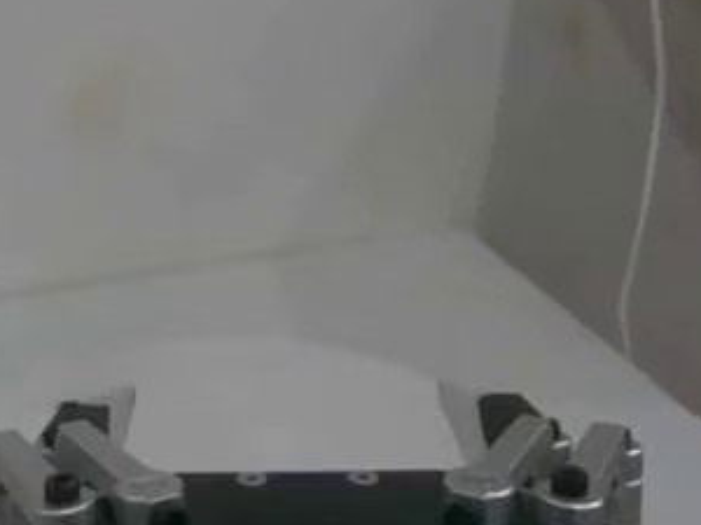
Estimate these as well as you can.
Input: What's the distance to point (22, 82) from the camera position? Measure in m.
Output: It's roughly 0.54 m from the lens.
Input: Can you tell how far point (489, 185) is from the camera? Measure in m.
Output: Roughly 0.66 m.
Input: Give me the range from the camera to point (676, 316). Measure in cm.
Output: 74 cm.
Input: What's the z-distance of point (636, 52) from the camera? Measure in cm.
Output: Around 65 cm.
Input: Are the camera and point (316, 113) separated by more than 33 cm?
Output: Yes
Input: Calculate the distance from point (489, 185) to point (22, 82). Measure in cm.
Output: Around 38 cm, point to point.
